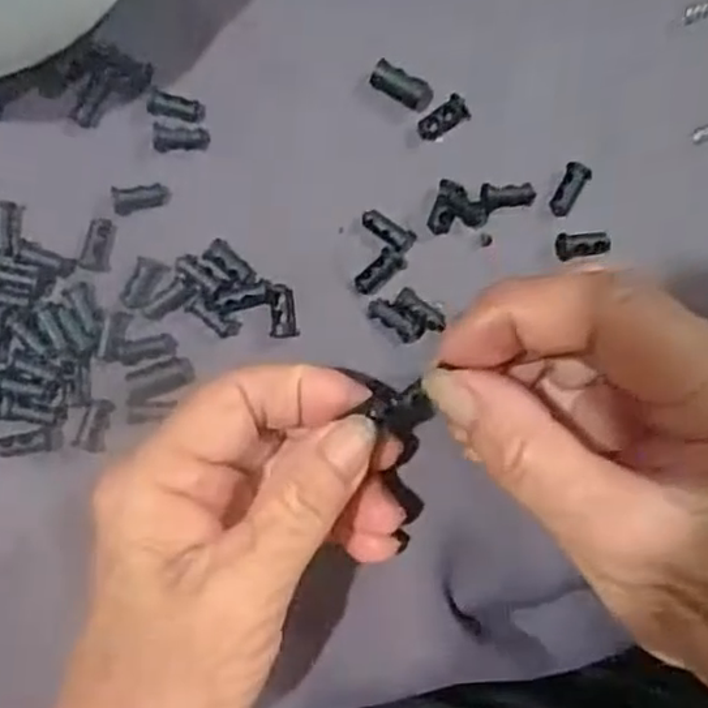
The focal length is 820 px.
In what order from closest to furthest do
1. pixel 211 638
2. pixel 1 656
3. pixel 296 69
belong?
pixel 211 638 → pixel 1 656 → pixel 296 69

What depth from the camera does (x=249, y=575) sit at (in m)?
0.199

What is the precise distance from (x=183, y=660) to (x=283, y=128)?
17.1cm

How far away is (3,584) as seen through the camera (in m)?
0.252

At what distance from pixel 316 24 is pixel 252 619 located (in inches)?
7.60

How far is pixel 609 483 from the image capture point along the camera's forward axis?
186 mm

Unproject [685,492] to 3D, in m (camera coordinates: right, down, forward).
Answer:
(0.072, 0.030, 0.182)

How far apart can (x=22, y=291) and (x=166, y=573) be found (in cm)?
11.0

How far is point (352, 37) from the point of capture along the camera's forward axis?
0.915ft

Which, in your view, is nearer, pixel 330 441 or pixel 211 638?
pixel 211 638

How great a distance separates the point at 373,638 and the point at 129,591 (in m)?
0.092

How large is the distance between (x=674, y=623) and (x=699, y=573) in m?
0.015

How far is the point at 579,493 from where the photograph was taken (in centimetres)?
18.7

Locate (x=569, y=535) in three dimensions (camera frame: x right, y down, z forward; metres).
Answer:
(0.049, 0.042, 0.189)

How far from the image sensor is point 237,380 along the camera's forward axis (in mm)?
223

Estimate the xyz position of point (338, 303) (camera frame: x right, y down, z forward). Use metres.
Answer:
(-0.005, -0.016, 0.267)

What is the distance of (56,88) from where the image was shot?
0.264m

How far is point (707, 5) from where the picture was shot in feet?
0.933

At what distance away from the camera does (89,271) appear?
262 mm

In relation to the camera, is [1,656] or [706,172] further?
[706,172]

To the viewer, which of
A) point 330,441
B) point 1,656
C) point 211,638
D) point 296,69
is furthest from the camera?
point 296,69

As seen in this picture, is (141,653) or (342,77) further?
(342,77)

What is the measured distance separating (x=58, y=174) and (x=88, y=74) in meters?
0.033
